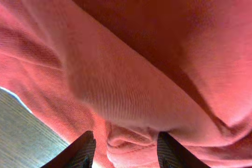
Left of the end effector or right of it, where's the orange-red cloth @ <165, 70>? Right, I think.
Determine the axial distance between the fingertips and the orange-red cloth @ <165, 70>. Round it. 1 centimetre from the fingertips.
